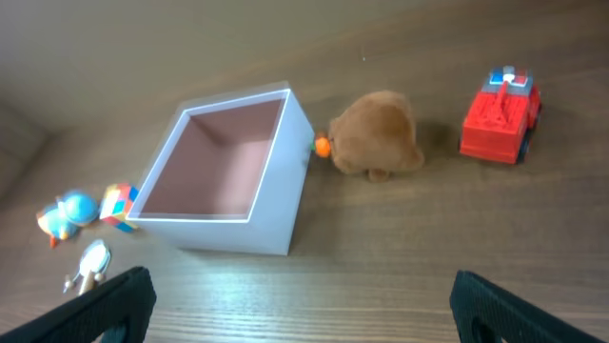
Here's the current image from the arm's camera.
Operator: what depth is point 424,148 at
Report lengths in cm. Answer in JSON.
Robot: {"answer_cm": 37.9}
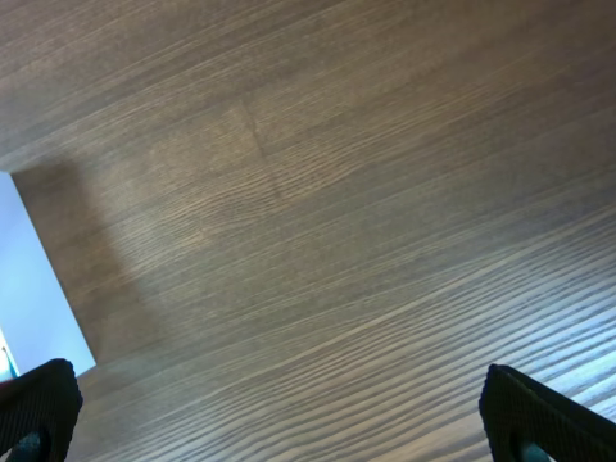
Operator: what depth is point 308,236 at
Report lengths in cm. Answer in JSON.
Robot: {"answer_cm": 36.0}
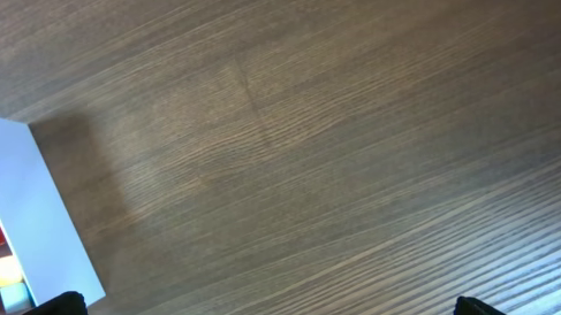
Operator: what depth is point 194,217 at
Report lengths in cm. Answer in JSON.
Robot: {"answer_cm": 35.8}
